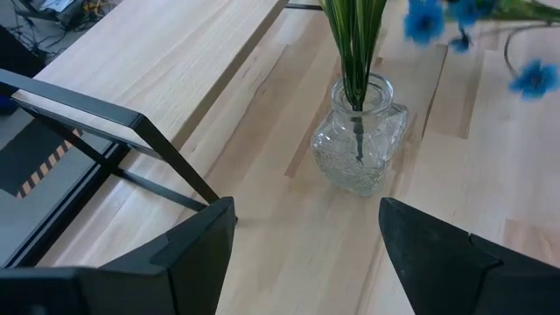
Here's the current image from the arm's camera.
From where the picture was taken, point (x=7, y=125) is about 1909 mm away.
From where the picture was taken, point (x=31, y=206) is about 1498 mm away.
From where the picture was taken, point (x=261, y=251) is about 290 mm away.
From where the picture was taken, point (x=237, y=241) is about 301 mm away.
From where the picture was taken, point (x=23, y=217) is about 1466 mm away.
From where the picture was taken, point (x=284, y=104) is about 390 mm away.
